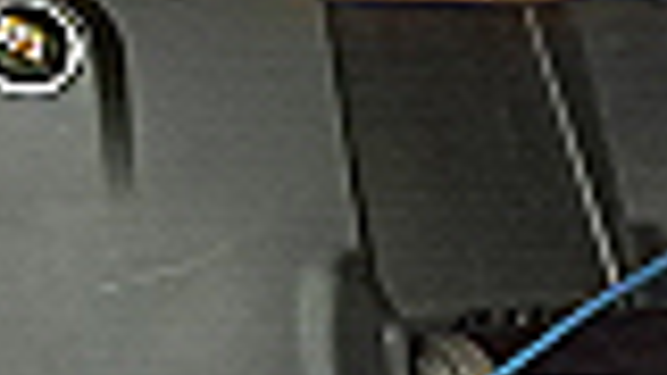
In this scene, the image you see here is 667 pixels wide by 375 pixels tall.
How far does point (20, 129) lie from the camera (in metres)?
0.412

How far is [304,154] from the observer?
43.8 centimetres

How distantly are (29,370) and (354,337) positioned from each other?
0.525 ft

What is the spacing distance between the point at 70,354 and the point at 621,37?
1.364 ft

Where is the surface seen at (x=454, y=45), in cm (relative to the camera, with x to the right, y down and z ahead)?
(8.6, -10.0, 53.4)

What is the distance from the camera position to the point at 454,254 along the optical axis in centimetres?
47.6

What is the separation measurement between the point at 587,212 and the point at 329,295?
0.694 feet

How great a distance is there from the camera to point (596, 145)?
0.514 m

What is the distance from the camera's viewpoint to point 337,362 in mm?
398

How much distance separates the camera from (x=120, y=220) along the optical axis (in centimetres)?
41.0

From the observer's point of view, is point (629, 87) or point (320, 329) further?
point (629, 87)

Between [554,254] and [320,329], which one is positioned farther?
[554,254]

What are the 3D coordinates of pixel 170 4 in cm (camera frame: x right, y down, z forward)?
(-9.2, -10.5, 45.1)

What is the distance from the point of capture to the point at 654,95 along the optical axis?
1.731 ft

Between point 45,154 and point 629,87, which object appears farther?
point 629,87

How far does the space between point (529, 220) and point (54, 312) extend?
0.295m

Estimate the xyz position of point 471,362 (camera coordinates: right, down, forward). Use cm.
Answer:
(6.4, 8.2, 34.6)

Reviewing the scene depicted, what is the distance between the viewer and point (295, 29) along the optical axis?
0.461 meters

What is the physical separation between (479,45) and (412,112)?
0.081 metres

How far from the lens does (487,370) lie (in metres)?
0.341
